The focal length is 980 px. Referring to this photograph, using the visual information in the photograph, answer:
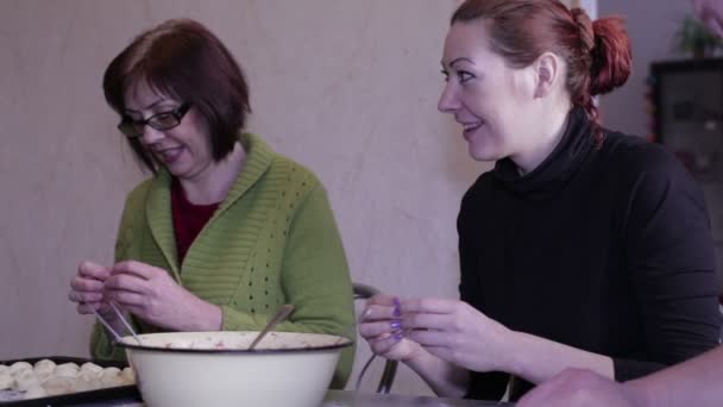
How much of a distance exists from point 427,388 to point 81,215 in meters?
1.14

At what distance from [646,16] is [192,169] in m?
4.43

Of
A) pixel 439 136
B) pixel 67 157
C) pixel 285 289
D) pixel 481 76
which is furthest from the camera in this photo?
pixel 67 157

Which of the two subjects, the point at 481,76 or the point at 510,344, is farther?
the point at 481,76

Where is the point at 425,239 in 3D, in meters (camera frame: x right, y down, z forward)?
(0.15, 0.09, 2.35)

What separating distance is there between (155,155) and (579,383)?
130 centimetres

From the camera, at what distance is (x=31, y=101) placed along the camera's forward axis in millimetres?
2891

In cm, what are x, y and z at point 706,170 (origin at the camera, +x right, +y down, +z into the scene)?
(187, -18, 532)

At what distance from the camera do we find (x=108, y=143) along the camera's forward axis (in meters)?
2.77

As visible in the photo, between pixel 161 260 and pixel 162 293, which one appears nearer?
pixel 162 293

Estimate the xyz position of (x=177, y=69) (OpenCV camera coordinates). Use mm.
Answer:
(-343, -250, 1837)

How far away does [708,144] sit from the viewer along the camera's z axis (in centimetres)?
532

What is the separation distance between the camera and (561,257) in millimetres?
1466

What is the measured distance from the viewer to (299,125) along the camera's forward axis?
250cm

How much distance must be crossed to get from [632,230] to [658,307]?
116mm

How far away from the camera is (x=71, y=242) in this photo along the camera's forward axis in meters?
2.83

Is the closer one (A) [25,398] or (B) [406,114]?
(A) [25,398]

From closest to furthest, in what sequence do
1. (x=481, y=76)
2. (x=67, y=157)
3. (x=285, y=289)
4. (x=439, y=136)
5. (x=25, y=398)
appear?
(x=25, y=398)
(x=481, y=76)
(x=285, y=289)
(x=439, y=136)
(x=67, y=157)

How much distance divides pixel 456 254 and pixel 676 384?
4.81 feet

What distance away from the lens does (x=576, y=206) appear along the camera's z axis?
146cm

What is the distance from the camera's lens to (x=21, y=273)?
2916 millimetres

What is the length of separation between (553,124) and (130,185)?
157 cm

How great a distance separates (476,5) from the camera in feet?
4.97
